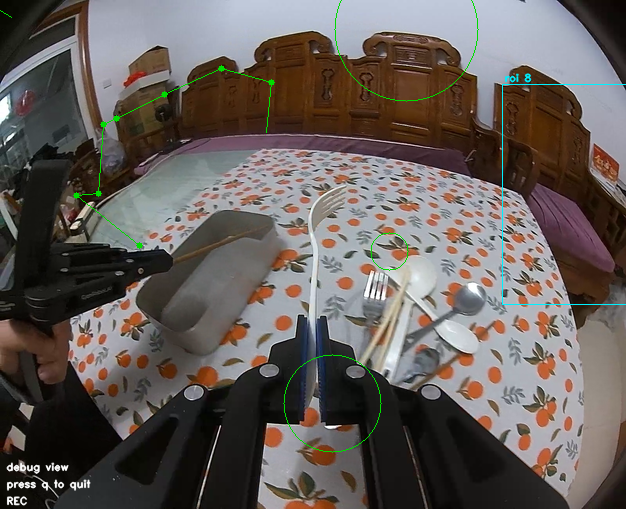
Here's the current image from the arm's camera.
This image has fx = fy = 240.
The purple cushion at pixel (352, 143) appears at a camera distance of 1054 mm.
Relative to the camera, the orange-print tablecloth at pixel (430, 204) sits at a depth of 439 mm.
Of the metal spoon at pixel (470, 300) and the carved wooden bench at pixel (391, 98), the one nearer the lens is the metal spoon.
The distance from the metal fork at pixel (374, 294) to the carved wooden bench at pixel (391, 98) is 1182 mm.
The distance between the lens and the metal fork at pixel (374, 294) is 296 mm.
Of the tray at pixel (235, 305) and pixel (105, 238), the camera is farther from pixel (105, 238).
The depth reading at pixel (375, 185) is 505 mm.
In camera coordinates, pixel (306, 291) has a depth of 309 mm.
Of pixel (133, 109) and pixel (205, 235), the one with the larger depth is pixel (133, 109).
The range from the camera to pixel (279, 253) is 360 mm.
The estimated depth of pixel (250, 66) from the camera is 1164 mm.
